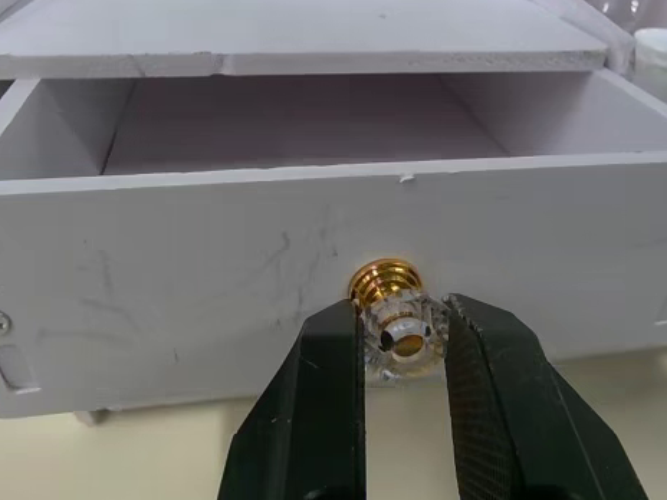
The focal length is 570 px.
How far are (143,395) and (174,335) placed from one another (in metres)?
0.018

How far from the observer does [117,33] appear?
137 millimetres

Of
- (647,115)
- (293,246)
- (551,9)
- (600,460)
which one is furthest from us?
(551,9)

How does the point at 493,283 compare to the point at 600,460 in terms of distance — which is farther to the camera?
the point at 493,283

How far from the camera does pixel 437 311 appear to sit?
0.096m

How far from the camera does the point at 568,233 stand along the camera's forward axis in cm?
10.0

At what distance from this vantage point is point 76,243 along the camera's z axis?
8.8 cm

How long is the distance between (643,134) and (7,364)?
0.462 ft

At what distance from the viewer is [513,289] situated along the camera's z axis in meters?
0.105

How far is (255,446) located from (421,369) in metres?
0.041

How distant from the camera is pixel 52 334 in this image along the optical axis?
0.098 meters

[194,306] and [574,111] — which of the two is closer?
[194,306]

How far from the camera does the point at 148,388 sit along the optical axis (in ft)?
0.358

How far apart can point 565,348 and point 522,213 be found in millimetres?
41

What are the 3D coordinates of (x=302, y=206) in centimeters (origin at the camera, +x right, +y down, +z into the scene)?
(-0.5, -0.7, 9.0)

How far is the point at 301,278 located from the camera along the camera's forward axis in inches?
3.80

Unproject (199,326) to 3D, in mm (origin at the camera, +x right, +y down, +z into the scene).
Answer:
(-24, 14, 101)

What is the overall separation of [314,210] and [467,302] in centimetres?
2.9

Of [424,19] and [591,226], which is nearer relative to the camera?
[591,226]

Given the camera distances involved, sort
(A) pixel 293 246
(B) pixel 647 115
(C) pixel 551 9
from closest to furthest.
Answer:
(A) pixel 293 246
(B) pixel 647 115
(C) pixel 551 9

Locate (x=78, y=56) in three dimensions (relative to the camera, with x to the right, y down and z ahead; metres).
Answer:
(-0.055, -0.042, 0.124)

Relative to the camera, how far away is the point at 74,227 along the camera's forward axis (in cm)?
8.6
